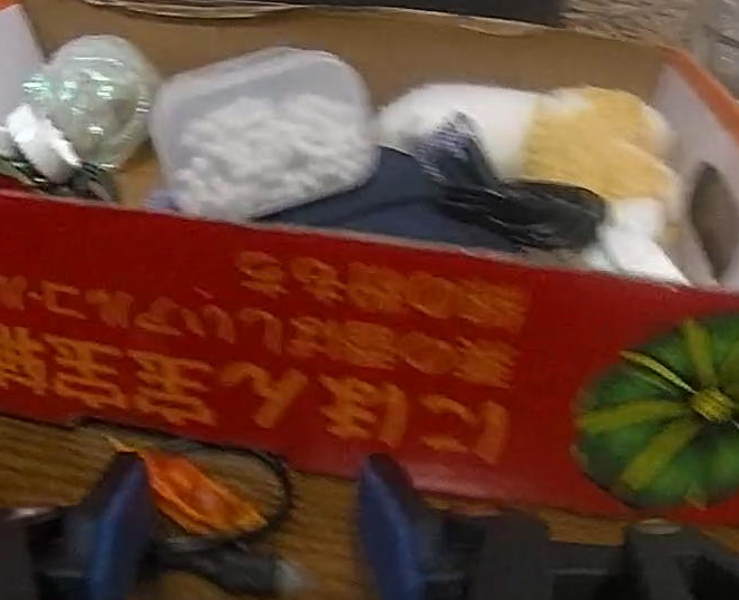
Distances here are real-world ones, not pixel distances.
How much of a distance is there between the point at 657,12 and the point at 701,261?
1.048ft

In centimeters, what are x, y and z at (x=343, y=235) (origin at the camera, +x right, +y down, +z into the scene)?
(-0.5, -1.3, 16.8)

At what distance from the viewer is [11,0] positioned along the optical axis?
0.371 meters

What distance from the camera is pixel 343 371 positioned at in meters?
0.187

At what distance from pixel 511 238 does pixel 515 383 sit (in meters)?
0.070

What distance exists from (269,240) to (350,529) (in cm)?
7.5

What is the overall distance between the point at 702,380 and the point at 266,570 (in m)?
0.106

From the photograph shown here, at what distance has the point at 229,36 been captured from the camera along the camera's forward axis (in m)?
0.378

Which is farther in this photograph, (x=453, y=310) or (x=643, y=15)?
(x=643, y=15)

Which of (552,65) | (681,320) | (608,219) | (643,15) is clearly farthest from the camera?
(643,15)

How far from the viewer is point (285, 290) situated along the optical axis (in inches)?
6.95

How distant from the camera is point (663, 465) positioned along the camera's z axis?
19.2 cm

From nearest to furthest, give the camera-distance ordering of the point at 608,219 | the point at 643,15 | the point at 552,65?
the point at 608,219
the point at 552,65
the point at 643,15

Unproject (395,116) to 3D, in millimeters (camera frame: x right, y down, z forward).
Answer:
(11, -73, 328)

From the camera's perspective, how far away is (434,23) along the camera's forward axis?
36.5 centimetres

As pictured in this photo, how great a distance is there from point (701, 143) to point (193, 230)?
0.221 meters

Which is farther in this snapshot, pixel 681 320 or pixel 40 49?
pixel 40 49

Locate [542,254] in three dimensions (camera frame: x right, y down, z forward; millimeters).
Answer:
(51, -13, 241)

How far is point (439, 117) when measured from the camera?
31.3cm

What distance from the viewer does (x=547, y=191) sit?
0.255 metres

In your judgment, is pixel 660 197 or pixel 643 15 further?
pixel 643 15

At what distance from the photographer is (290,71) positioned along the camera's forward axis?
251mm

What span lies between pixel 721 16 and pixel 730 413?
0.427m
